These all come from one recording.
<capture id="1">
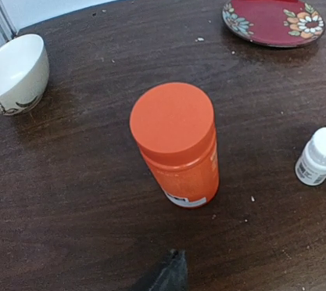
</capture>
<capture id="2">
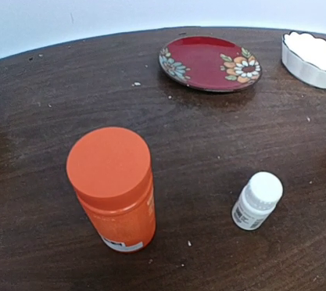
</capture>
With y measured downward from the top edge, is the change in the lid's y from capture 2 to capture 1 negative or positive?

negative

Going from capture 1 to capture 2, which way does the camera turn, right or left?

right

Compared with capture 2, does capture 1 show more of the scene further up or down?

down

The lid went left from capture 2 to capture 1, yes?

no

